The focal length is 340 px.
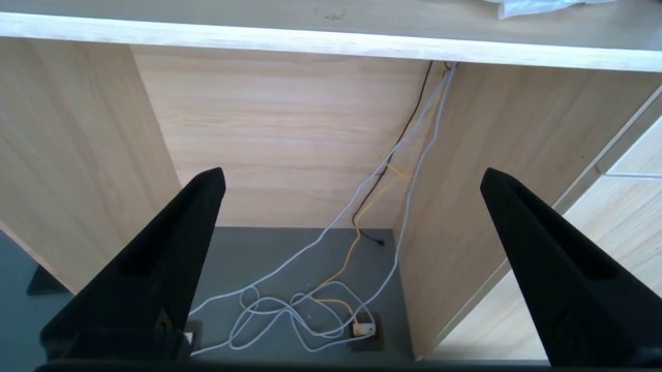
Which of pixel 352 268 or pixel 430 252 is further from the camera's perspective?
pixel 352 268

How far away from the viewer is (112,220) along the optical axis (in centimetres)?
73.0

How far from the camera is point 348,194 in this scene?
119.9 centimetres

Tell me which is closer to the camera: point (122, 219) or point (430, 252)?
point (122, 219)

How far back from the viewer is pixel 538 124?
549 mm

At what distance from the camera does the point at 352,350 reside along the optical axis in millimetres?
1084

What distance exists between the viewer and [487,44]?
25.5 cm

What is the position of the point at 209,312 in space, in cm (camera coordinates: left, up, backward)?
(39.4, -37.7, -111.9)

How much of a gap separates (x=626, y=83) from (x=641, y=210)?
173 mm

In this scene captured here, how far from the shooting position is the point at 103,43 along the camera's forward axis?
70.9 cm

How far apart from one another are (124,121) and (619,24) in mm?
855

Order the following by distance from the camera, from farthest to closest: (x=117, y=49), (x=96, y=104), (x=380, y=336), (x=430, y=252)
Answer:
(x=380, y=336), (x=430, y=252), (x=117, y=49), (x=96, y=104)

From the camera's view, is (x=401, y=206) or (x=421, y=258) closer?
(x=421, y=258)

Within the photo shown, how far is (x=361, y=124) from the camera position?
38.61 inches

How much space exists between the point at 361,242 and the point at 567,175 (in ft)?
2.864

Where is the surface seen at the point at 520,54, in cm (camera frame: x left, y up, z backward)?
(-13.8, 10.3, -26.0)

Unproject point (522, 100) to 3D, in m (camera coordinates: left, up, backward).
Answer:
(-0.317, 0.157, -0.591)

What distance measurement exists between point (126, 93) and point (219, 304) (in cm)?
68.6

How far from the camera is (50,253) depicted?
1.826ft

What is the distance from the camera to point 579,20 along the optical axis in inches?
11.55

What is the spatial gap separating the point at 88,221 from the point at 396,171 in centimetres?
80.3

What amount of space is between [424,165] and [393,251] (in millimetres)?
406

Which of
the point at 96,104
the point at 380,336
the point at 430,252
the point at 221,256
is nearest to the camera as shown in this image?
the point at 96,104
